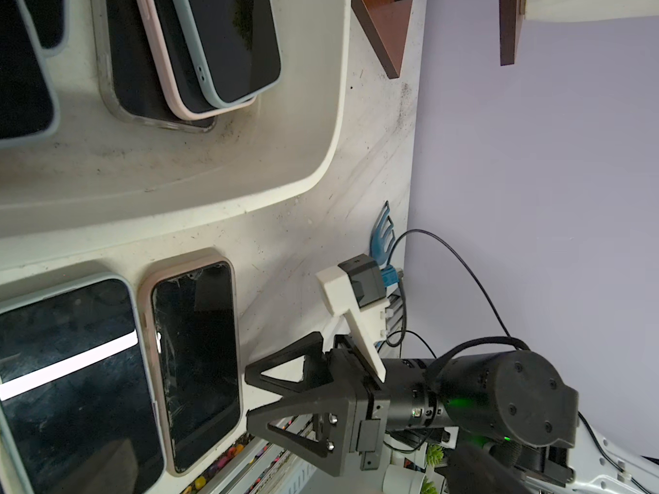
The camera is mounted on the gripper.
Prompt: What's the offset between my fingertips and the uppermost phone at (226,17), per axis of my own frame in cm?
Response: left 4.0 centimeters, up 12.8 centimeters and forward 17.4 centimeters

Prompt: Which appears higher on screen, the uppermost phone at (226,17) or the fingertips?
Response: the uppermost phone at (226,17)

